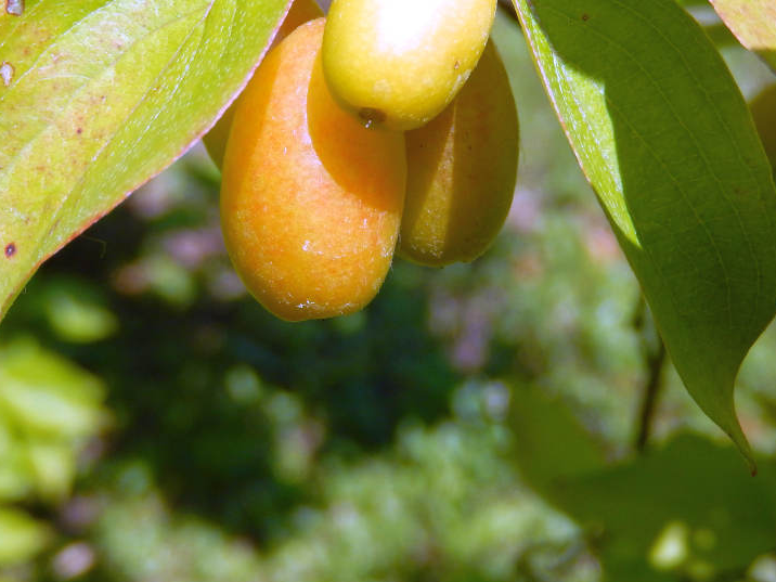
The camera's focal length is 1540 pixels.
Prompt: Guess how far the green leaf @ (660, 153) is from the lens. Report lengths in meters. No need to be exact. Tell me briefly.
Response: The depth of the green leaf @ (660, 153) is 0.11 meters.

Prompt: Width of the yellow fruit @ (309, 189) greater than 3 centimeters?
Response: No

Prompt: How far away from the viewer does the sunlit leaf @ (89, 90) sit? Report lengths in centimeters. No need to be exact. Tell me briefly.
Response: Looking through the camera, the sunlit leaf @ (89, 90) is about 11 centimeters away.

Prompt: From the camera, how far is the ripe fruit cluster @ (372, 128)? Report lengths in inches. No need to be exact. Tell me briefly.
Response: The depth of the ripe fruit cluster @ (372, 128) is 4 inches.

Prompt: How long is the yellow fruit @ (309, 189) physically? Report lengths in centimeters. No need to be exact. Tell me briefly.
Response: The length of the yellow fruit @ (309, 189) is about 2 centimeters.

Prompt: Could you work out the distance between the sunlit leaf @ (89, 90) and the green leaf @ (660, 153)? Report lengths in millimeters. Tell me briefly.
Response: The 3D distance between the sunlit leaf @ (89, 90) and the green leaf @ (660, 153) comes to 41 millimeters.

